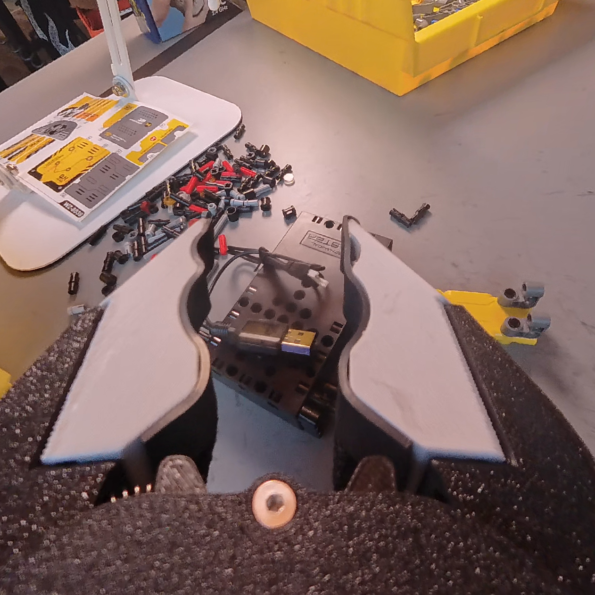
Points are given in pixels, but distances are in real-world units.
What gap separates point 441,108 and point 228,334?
25.3 centimetres

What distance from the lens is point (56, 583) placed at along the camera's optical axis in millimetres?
47

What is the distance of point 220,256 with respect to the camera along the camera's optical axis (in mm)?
246

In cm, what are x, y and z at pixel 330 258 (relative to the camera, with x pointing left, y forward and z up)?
(-1.7, 20.3, 2.3)

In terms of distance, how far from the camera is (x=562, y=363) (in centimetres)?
18.4

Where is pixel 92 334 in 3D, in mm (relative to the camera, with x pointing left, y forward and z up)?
(46, 84, -7)

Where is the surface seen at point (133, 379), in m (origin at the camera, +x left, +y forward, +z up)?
(0.033, 0.075, -0.015)

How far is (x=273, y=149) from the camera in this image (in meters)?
0.30

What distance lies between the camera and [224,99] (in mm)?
350

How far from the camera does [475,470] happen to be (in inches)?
2.54

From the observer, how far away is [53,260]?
0.853 feet

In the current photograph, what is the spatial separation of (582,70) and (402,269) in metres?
0.32

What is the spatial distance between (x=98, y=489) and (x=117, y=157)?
0.31 m

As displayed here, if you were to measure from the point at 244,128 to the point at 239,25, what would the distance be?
8.85 inches

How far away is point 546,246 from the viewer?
8.56 inches

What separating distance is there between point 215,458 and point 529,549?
0.15m

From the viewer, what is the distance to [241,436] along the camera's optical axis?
0.611ft
